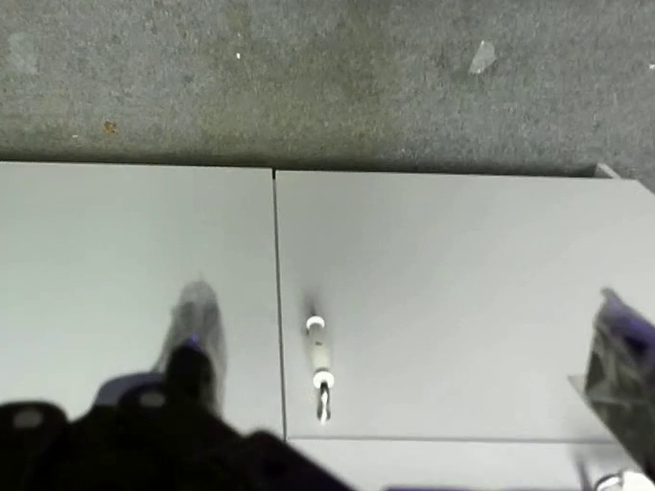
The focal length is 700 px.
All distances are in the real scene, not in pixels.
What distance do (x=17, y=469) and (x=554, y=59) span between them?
116.8 cm

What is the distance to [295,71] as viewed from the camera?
112.1cm

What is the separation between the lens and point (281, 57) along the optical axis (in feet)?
3.64

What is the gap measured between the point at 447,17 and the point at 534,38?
0.460ft

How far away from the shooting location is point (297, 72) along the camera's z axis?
44.19 inches

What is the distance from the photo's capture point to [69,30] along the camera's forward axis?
1.07 m

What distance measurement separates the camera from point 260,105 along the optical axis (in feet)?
3.74

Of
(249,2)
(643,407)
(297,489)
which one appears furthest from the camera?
(249,2)

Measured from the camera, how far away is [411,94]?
1150 millimetres

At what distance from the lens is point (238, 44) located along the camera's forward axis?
1097 mm

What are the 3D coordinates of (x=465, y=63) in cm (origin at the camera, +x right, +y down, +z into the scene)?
(21.2, -28.3, 113.6)

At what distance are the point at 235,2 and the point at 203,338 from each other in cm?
101.1

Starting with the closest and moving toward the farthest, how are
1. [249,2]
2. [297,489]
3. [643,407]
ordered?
[297,489], [643,407], [249,2]

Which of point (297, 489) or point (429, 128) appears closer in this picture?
point (297, 489)

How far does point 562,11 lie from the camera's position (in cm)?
111.5

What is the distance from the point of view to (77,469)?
0.10m

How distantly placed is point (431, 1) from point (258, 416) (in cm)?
74.4

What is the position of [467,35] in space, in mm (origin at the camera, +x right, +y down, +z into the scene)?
(211, -320, 1119)

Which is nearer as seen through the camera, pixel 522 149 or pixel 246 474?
pixel 246 474

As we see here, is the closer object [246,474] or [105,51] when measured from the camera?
[246,474]

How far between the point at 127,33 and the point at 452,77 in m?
0.51

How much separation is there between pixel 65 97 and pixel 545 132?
0.78 m

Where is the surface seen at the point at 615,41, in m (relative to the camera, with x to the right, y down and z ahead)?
(0.437, -0.311, 1.142)
